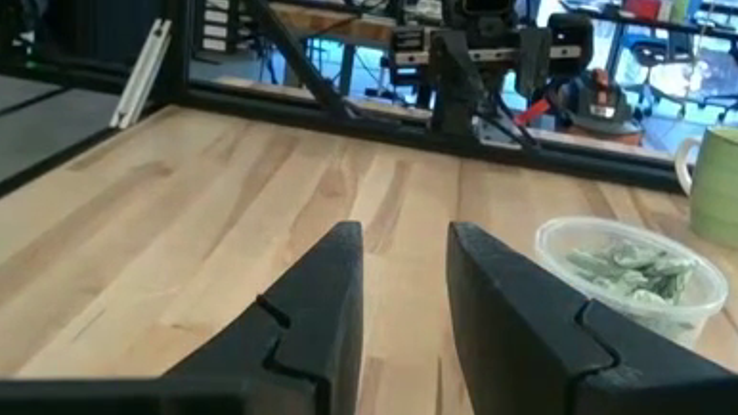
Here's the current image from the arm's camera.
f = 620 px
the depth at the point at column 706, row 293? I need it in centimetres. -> 34.5 centimetres.
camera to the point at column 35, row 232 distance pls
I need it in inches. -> 18.0 inches.
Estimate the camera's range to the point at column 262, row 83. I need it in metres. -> 0.871 metres.
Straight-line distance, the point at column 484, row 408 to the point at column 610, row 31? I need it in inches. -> 179.9 inches.
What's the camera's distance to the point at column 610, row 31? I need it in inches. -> 164.4 inches.
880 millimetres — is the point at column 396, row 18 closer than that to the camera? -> No.
